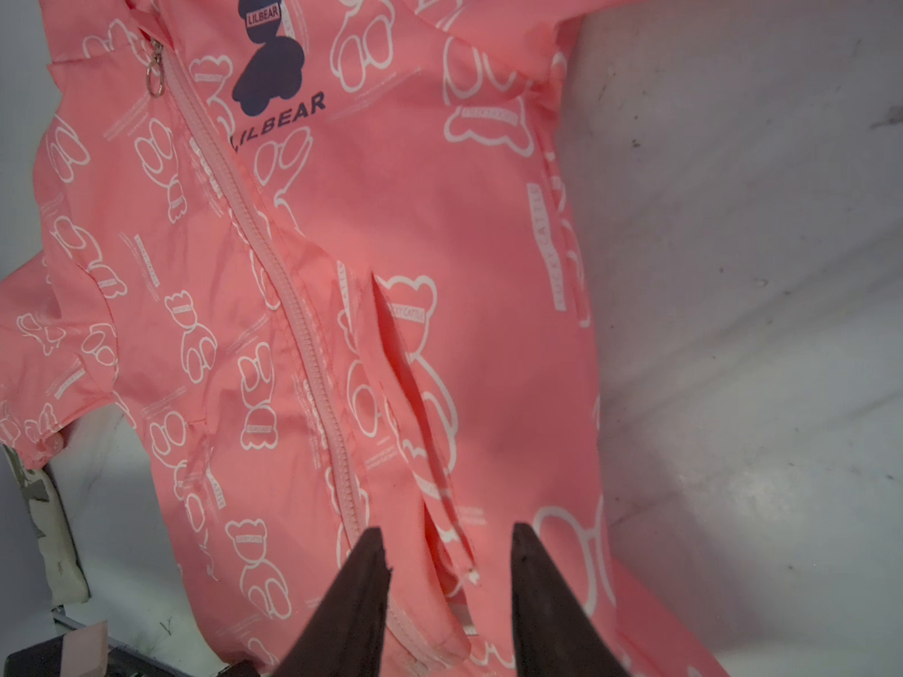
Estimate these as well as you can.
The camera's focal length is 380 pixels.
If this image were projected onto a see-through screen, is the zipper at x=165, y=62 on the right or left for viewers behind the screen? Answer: right
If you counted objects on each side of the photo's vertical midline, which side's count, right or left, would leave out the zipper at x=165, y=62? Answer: right
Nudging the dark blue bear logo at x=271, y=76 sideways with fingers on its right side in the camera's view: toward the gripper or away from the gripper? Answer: away from the gripper
